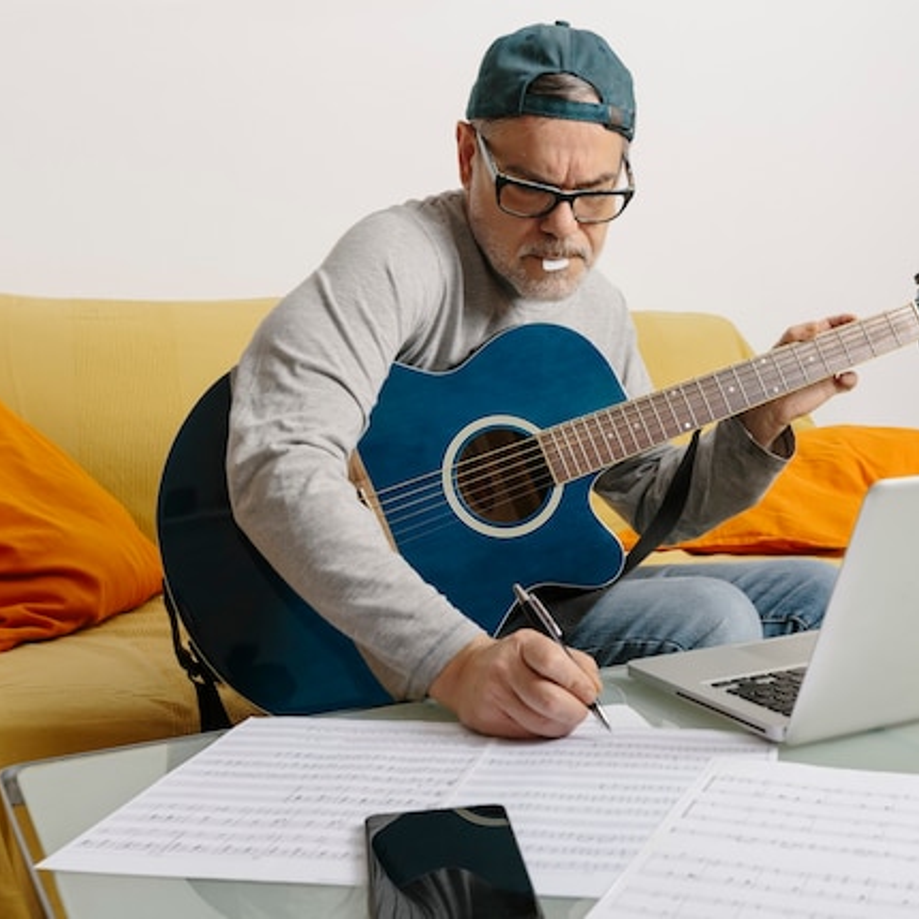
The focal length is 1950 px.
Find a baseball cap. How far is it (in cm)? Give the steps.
Pixel: (552, 58)
Opposite edges: (481, 71), (631, 84)
Size in pixels = √((631 - 481)² + (84 - 71)²) = 151 px
True size ≈ 16.3 cm
Distance = focal length × true size / size in pixels = 1950 × 16.3 / 151 = 210.5 cm
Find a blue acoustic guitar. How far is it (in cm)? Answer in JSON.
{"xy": [490, 479], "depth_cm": 208.9}
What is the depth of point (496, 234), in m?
2.17
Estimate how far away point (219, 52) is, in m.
3.07
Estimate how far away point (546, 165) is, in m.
2.11
